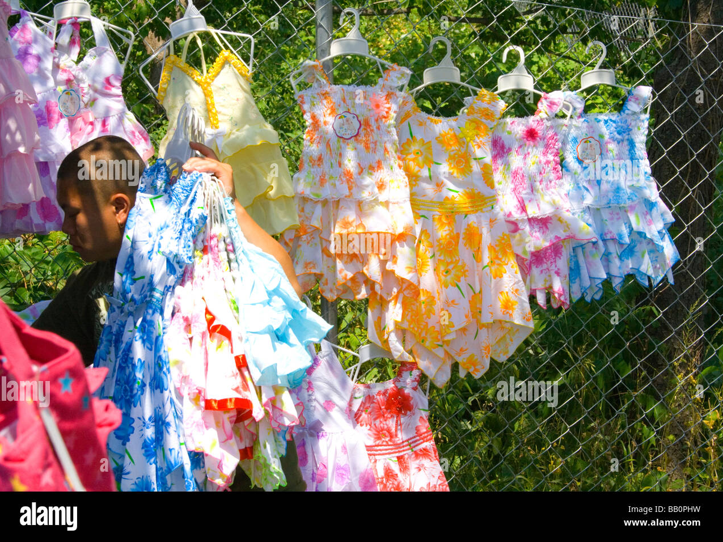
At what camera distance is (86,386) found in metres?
1.07

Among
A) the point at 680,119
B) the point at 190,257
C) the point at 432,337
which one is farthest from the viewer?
the point at 680,119

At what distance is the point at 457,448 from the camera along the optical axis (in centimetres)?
388

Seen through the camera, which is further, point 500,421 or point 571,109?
point 500,421

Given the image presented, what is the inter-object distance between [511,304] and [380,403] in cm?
62

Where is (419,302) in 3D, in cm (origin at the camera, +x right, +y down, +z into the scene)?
(22, 12, 275)

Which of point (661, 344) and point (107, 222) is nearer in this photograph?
point (107, 222)

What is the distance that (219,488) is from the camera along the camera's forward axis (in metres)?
1.96

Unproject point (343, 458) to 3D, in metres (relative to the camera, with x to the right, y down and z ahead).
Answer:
(-0.06, 0.62, 2.47)

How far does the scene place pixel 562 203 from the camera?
2.95 m

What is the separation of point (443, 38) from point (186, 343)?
1682 millimetres

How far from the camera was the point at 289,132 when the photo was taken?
4542 millimetres

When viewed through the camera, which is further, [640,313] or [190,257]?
[640,313]

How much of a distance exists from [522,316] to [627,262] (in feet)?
1.99

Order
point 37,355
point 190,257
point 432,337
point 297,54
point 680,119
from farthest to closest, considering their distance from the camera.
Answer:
1. point 297,54
2. point 680,119
3. point 432,337
4. point 190,257
5. point 37,355

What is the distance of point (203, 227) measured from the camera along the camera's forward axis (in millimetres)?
2007

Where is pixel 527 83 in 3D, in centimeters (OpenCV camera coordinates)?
(67, -75, 300)

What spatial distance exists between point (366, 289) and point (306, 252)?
0.26 metres

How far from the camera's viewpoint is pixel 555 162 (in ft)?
9.87

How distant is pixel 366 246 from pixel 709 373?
2.45 meters

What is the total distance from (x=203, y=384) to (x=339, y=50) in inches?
55.1

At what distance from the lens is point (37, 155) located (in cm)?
252

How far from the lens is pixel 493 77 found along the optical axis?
401 centimetres
